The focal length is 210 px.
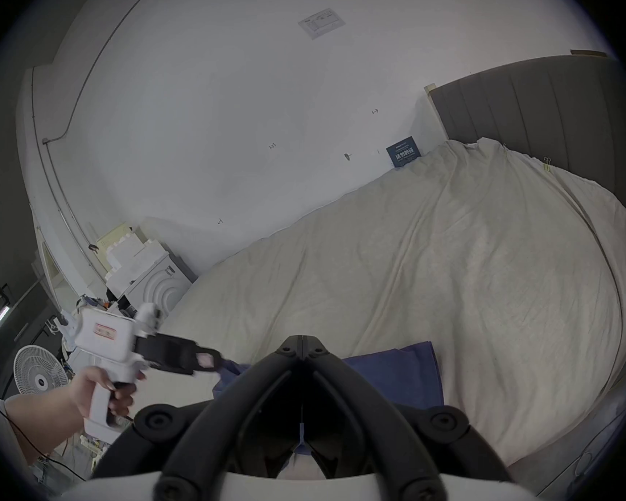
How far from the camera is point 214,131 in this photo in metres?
1.055

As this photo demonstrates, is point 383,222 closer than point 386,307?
No

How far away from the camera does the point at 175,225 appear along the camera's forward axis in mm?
1444

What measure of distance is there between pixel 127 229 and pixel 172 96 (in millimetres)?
1155

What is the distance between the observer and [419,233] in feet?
1.508

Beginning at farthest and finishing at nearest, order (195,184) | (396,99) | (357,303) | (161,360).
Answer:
(195,184)
(396,99)
(357,303)
(161,360)

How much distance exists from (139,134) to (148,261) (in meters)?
1.035

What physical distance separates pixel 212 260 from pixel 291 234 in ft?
2.971

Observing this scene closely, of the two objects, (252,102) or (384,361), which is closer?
(384,361)

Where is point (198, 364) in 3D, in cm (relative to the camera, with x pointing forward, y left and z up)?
(20.9, 14.3, -14.5)

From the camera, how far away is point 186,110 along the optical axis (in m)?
0.975

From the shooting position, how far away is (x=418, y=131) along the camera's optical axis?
94.8cm

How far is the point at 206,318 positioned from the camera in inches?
29.77

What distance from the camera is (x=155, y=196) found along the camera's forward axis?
1319mm

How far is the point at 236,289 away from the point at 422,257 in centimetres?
71.6

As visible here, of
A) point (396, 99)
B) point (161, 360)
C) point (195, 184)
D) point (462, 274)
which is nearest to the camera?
point (161, 360)

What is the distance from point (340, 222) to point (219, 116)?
3.296 feet

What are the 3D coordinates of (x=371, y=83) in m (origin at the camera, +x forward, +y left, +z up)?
(0.850, -0.330, 0.899)

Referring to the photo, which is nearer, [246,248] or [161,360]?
[161,360]

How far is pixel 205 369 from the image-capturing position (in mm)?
213

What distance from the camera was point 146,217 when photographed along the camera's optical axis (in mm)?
1431

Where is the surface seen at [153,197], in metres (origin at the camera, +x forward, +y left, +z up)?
(1.325, 1.316, 0.440)

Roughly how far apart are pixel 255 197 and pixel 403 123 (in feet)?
3.302
